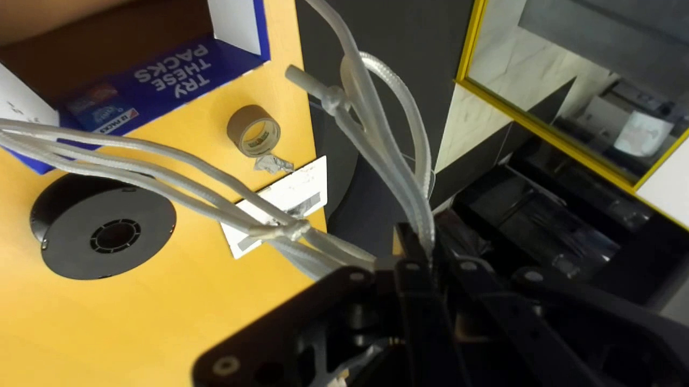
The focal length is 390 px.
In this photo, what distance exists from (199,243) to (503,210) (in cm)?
439.4

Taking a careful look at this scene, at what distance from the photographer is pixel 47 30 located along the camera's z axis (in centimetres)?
46.4

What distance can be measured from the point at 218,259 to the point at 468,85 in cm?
248.7

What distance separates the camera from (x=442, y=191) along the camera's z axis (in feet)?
14.394

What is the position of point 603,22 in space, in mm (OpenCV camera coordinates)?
(1524, -1032, 2345)

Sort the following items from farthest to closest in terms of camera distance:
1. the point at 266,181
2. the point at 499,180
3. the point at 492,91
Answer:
the point at 499,180 > the point at 492,91 > the point at 266,181

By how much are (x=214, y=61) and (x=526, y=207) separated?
4870 mm

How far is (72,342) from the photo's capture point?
846mm

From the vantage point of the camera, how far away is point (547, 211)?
466.5 cm

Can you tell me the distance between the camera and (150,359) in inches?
42.64

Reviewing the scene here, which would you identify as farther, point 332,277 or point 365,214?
point 365,214

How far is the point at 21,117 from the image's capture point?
323mm

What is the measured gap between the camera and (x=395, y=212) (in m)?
1.208

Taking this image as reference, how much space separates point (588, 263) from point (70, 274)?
15.749 ft

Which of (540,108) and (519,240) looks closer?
(540,108)

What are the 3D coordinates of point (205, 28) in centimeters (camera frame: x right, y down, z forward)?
(-16.1, -19.1, 45.0)

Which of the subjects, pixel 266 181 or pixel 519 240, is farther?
pixel 519 240

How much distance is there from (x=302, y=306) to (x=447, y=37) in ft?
8.749

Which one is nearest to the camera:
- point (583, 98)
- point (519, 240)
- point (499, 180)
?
point (583, 98)

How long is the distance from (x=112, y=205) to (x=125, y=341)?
515mm

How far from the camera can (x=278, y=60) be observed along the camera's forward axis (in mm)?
708

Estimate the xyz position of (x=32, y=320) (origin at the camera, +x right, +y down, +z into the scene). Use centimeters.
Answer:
(-58.6, 23.3, 73.8)

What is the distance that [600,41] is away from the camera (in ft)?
7.896
